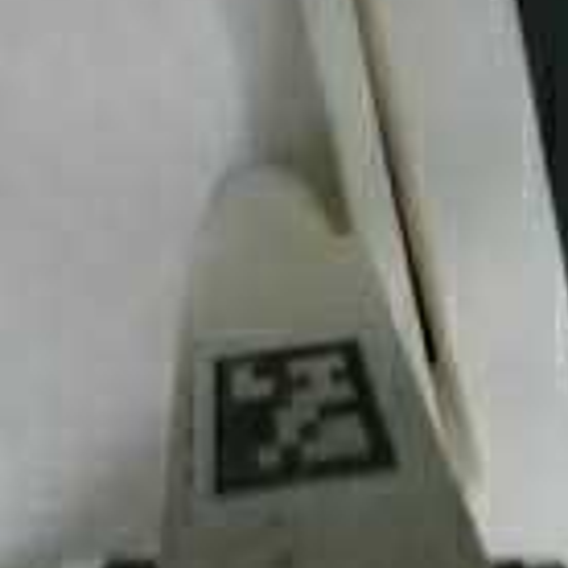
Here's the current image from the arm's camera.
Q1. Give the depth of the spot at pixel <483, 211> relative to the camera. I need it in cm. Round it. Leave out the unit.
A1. 11

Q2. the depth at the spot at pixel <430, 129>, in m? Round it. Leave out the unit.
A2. 0.10

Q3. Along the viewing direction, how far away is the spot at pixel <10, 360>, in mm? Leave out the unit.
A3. 134

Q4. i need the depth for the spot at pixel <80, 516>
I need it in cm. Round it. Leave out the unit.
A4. 14

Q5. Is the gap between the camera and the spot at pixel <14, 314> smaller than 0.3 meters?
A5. yes

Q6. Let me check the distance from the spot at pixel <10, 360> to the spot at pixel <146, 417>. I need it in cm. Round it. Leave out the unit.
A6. 3

